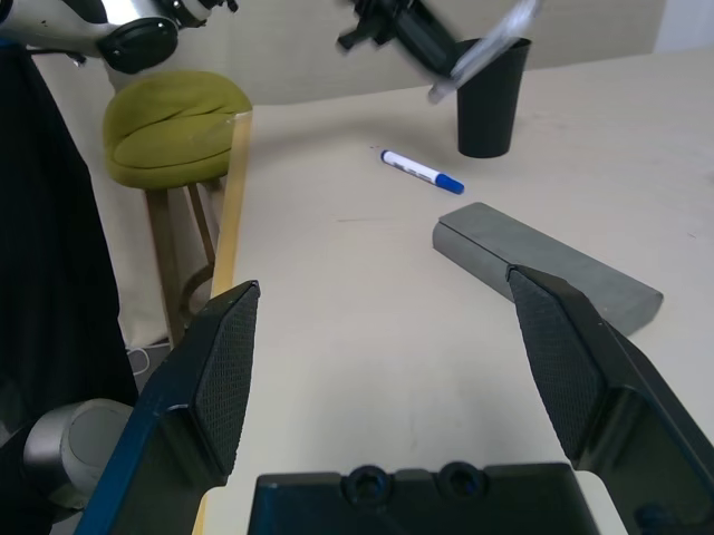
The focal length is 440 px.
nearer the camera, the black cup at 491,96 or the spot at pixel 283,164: the black cup at 491,96
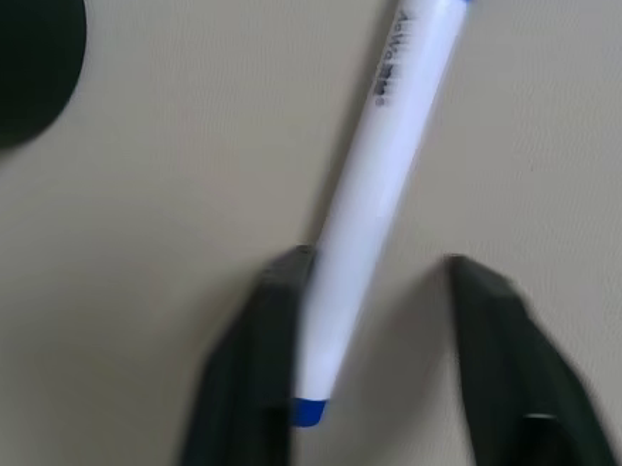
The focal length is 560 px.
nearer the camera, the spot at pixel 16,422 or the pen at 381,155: the pen at 381,155
